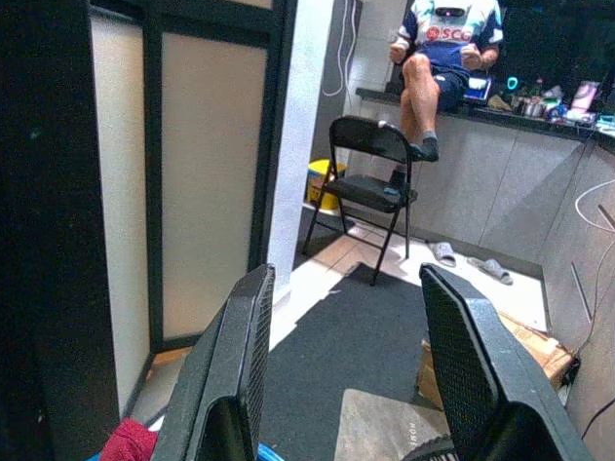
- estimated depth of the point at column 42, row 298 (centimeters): 41.8
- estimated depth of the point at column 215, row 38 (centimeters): 92.7
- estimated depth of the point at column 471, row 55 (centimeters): 179.8
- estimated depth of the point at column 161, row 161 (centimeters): 97.7
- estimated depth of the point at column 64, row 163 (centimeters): 39.1
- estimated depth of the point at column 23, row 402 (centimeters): 43.7
